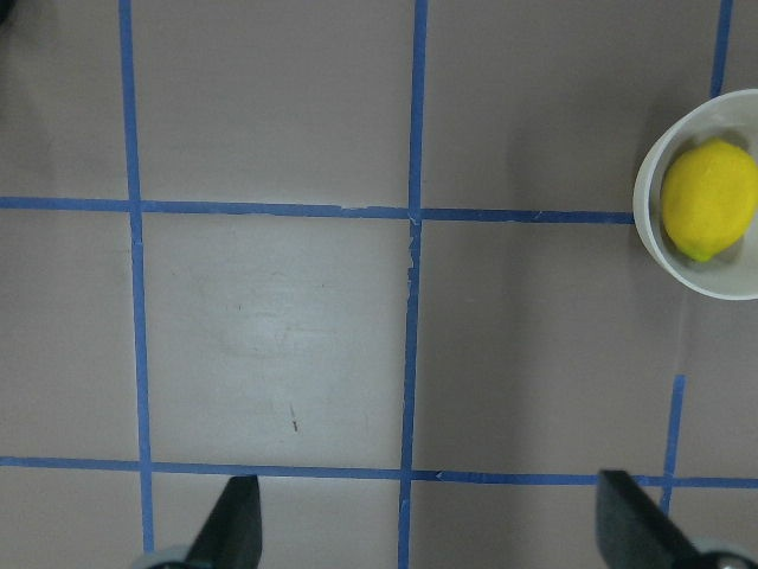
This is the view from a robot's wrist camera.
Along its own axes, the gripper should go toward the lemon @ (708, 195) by 0.226 metres to the right and 0.097 metres up.
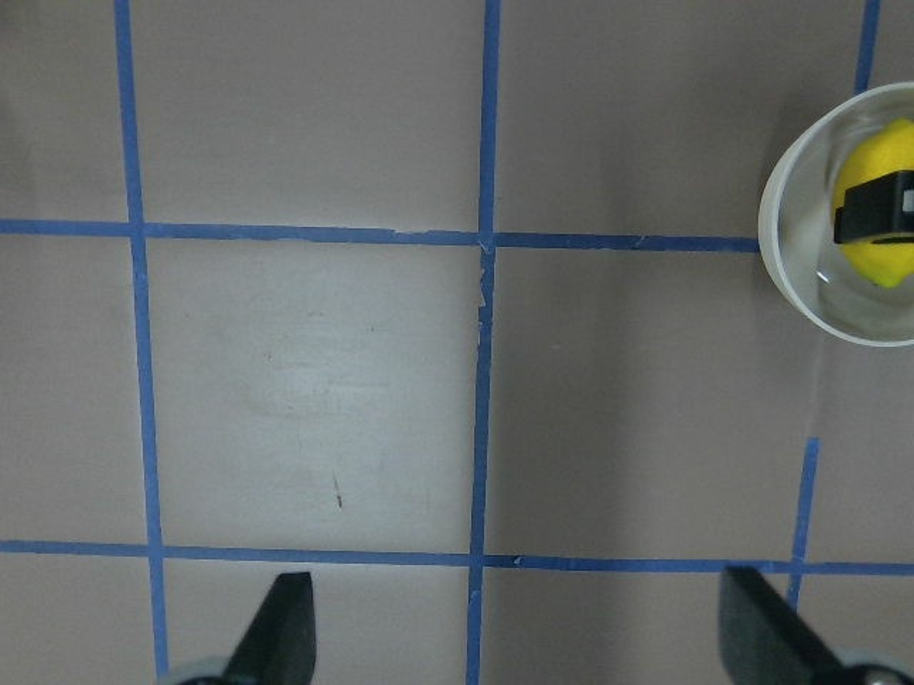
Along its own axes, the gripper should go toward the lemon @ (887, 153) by 0.237 metres to the right and 0.144 metres up.
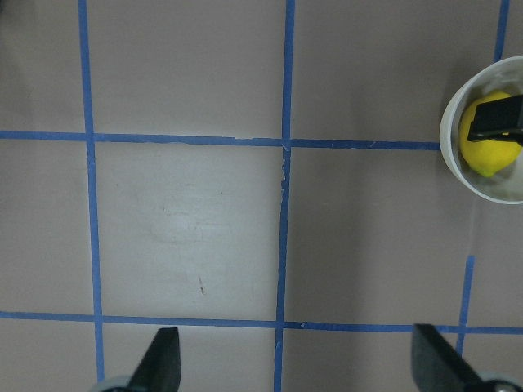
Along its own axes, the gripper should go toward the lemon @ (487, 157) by 0.225 metres to the right and 0.072 metres up.
